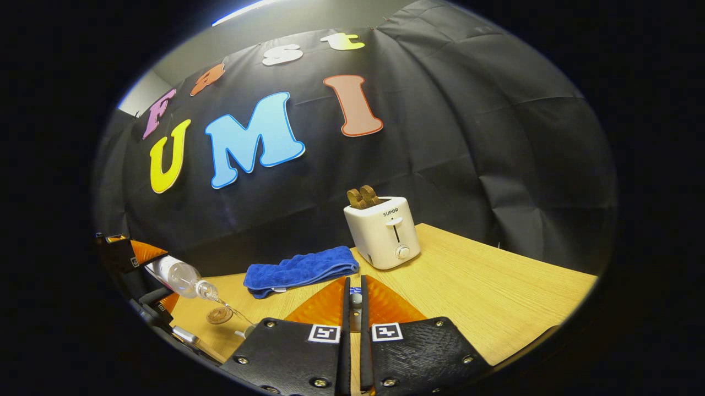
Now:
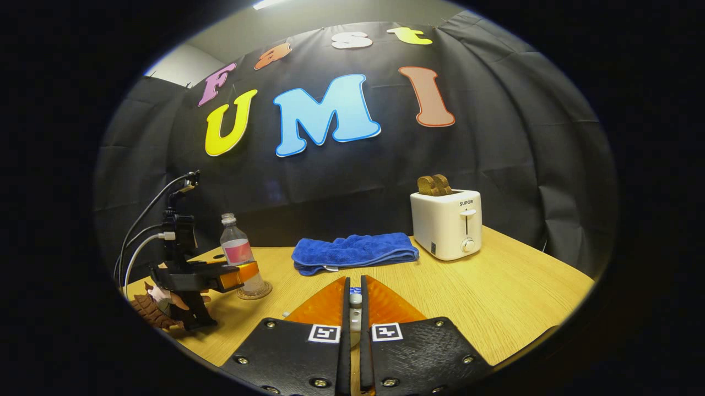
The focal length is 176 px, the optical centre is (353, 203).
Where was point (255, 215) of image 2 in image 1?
[205, 247]
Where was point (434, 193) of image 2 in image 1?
[360, 206]
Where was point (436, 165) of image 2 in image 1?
[369, 173]
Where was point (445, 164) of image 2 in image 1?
[378, 171]
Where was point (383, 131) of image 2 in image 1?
[308, 149]
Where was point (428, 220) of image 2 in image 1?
[359, 233]
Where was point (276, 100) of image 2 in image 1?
[207, 129]
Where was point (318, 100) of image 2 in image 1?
[245, 125]
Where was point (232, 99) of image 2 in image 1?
[170, 131]
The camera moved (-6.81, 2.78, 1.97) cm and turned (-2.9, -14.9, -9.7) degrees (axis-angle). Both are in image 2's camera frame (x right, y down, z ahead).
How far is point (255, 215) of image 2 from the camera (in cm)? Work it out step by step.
In image 1: (205, 247)
Lens distortion: too large to triangulate
Depth ≈ 61.5 cm
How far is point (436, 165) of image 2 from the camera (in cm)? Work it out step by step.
In image 1: (369, 173)
Lens distortion: too large to triangulate
Depth ≈ 55.5 cm
